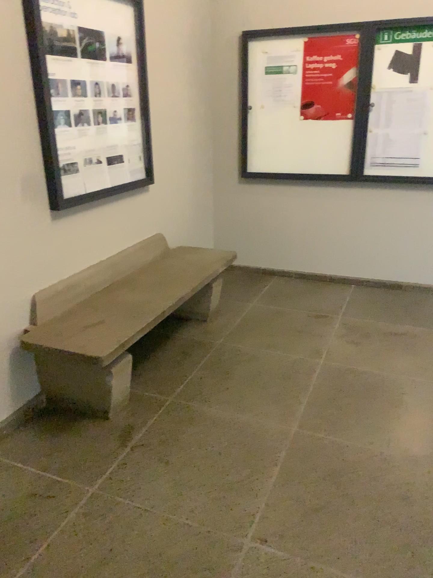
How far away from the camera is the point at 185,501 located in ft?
6.27

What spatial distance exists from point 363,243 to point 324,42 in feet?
5.18

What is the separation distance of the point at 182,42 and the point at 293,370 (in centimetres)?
250

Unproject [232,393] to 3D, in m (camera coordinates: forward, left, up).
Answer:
(2.63, -0.09, -0.60)

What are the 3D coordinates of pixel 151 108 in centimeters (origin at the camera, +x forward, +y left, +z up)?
(324, 44, 118)

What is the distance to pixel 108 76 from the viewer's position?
2.78m

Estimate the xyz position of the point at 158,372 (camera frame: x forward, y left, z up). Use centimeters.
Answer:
(282, 34, -53)

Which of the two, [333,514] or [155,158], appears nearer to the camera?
[333,514]

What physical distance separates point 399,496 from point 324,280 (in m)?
2.46

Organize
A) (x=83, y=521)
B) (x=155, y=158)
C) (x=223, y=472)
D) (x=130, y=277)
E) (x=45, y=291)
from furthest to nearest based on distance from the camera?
(x=155, y=158) > (x=130, y=277) > (x=45, y=291) > (x=223, y=472) > (x=83, y=521)

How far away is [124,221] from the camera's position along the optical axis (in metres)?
3.14

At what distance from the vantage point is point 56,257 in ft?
8.47

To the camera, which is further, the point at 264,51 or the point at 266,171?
the point at 266,171

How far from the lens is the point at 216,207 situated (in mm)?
4367

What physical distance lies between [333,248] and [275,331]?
3.83 feet

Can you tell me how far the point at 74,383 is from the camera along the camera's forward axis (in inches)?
95.5

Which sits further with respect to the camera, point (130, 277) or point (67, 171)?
point (130, 277)

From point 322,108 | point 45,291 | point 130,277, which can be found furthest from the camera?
point 322,108

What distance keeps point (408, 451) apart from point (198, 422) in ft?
3.23

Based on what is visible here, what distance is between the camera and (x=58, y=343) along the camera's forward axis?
2.25 metres

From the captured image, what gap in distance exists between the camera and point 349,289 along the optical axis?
4000 millimetres

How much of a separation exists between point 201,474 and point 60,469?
0.61 meters

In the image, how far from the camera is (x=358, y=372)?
2785 mm
